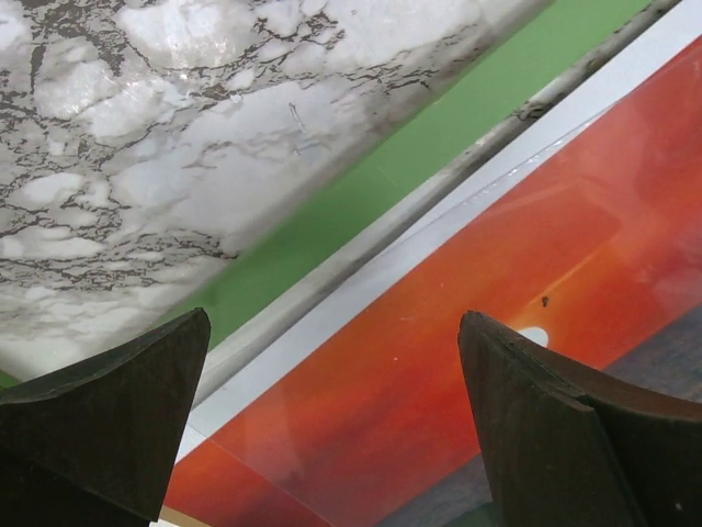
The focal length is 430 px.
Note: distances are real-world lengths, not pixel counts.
d(pixel x=290, y=100, pixel x=54, y=63) - 3 in
Euclidean pixel x=360, y=508–pixel x=111, y=310 - 7 in
3D dist pixel x=525, y=429 to pixel x=556, y=248 - 5 in
sensor-to-pixel x=525, y=429 distance - 4 in
camera depth of pixel x=54, y=63 - 5 in
pixel x=360, y=508 or pixel x=111, y=310 farther away - pixel x=360, y=508
pixel x=556, y=248 range from camera - 8 in
